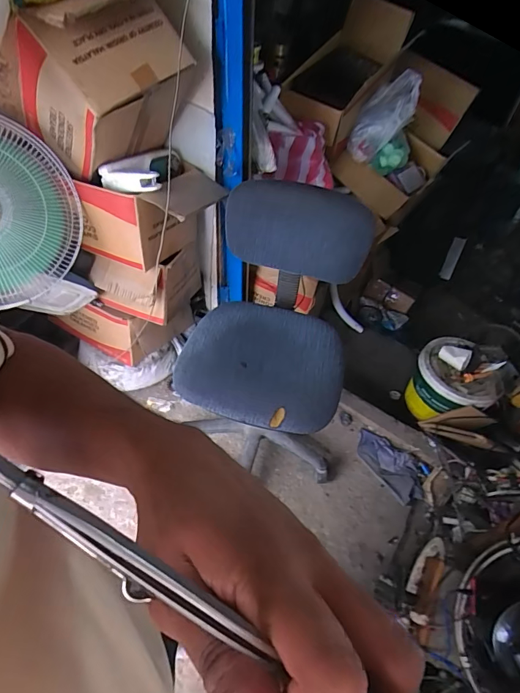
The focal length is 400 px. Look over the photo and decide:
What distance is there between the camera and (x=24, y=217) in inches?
37.30

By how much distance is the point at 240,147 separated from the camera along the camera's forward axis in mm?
1032

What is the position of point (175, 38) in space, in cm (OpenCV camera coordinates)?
(-16.8, -61.1, 79.7)

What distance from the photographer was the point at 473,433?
1.348 meters

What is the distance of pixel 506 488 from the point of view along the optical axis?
1232 millimetres

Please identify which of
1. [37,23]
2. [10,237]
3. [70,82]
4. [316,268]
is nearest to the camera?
[37,23]

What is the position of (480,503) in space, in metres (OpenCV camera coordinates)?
(0.686, 0.488, 1.254)

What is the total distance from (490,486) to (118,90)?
143.5 cm

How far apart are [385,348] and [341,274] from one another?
3.711ft

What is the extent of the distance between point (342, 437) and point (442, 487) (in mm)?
362

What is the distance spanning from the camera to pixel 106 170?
0.998 m

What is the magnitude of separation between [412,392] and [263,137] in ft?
3.457

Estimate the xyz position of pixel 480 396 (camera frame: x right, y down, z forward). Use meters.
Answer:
(0.740, 0.169, 1.351)

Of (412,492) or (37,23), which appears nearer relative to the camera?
(37,23)

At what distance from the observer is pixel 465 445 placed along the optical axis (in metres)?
1.350

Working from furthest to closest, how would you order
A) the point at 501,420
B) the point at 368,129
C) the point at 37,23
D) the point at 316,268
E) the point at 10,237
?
the point at 368,129 → the point at 501,420 → the point at 316,268 → the point at 10,237 → the point at 37,23

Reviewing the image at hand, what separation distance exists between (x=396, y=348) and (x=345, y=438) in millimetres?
790

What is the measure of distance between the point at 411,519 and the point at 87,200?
4.437 ft

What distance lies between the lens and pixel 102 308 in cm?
131.7

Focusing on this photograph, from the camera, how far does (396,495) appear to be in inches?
53.64

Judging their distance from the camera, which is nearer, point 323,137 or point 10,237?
point 10,237

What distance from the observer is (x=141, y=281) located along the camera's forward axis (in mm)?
1147

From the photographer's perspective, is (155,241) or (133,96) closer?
(133,96)
